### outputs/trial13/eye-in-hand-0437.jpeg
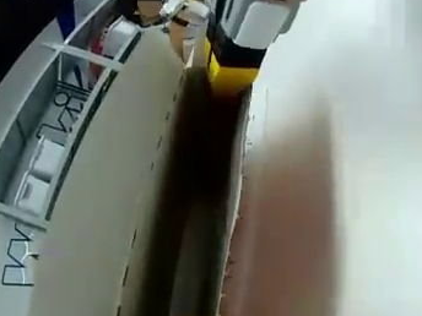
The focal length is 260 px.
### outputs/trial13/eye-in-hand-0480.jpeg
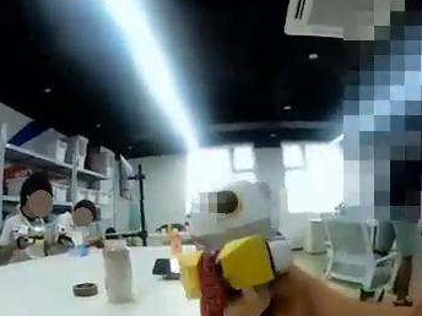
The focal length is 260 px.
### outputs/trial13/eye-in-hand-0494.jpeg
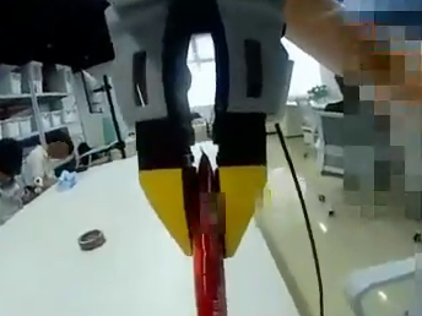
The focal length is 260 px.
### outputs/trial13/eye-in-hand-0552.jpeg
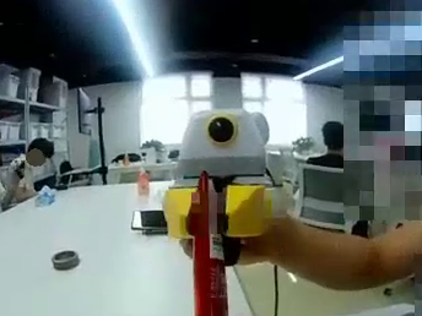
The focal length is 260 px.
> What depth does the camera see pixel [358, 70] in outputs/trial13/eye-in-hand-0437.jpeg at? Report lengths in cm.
16.8 cm from the camera.
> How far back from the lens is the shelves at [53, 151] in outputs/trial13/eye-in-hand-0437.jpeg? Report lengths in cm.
About 172.3 cm.
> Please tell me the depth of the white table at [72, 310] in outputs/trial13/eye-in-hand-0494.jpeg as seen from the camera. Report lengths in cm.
Around 37.6 cm.
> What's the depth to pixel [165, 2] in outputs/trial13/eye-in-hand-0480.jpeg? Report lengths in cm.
It's 186.5 cm away.
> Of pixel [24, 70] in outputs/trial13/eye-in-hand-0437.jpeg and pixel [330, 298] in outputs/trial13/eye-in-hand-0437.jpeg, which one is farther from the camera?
It would be pixel [24, 70] in outputs/trial13/eye-in-hand-0437.jpeg.
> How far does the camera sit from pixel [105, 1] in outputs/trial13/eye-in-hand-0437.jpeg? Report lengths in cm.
Somewhere near 242.6 cm.
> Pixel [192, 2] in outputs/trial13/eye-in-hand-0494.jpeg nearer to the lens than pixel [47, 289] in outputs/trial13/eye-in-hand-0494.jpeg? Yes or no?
Yes.
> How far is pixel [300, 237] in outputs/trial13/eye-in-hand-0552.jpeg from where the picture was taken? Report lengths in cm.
About 27.3 cm.
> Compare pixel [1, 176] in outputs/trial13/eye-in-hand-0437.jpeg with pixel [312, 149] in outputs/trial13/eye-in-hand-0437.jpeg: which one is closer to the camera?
Pixel [312, 149] in outputs/trial13/eye-in-hand-0437.jpeg, it seems.
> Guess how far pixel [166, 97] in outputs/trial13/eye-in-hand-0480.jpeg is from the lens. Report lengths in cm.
That's 327.1 cm.
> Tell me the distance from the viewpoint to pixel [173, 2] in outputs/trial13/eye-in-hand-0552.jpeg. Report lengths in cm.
It's roughly 256.5 cm from the lens.
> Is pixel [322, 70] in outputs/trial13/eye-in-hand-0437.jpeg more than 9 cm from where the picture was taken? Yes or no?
Yes.
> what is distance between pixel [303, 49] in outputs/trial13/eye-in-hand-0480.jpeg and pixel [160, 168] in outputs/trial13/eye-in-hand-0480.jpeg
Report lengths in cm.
Approximately 360.2 cm.
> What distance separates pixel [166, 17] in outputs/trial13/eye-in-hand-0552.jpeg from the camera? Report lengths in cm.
The camera is 289.9 cm from pixel [166, 17] in outputs/trial13/eye-in-hand-0552.jpeg.
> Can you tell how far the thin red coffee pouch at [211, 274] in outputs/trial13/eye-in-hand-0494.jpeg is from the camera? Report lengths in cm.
10.3 cm.
